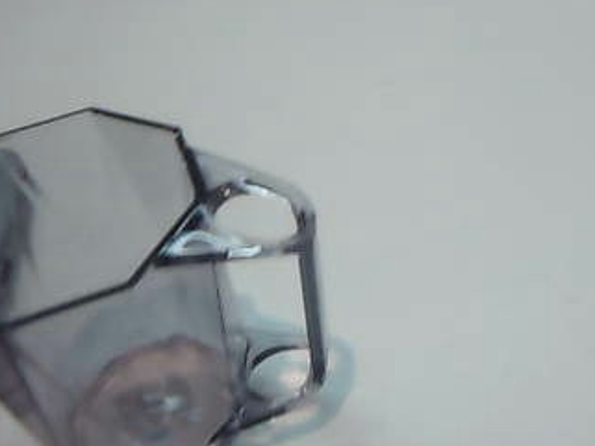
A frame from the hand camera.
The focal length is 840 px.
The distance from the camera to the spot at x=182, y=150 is 232 mm.
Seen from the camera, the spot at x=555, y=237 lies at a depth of 324 mm.
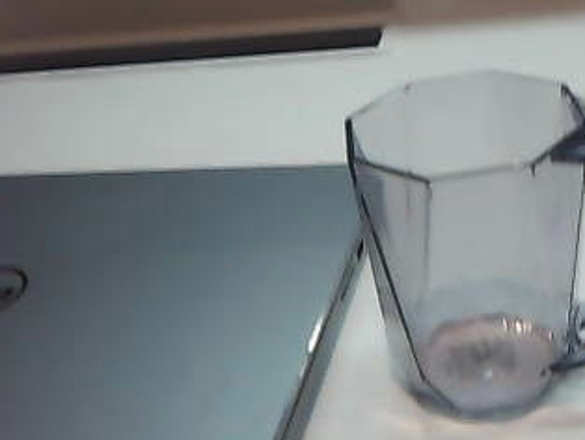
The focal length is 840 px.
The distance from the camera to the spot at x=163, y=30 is 786 mm.
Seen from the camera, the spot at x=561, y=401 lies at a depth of 296 mm.
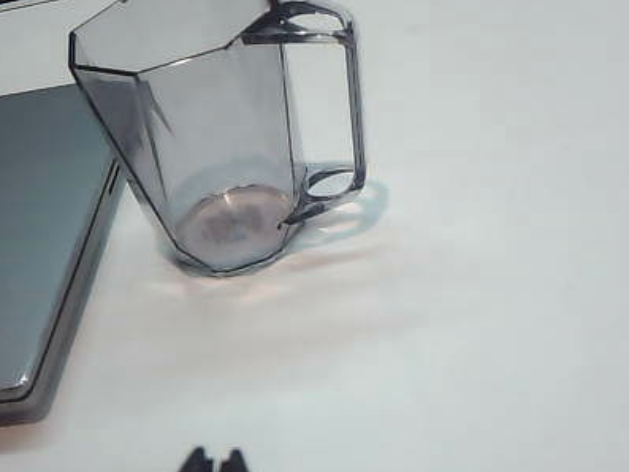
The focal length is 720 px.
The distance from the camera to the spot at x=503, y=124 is 350 mm.
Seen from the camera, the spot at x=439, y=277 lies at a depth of 281 mm.
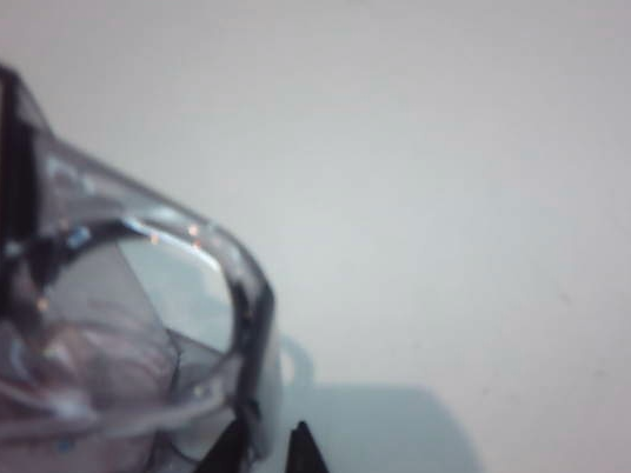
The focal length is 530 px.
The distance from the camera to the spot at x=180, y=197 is 190 mm.
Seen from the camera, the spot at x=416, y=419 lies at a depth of 149 mm.
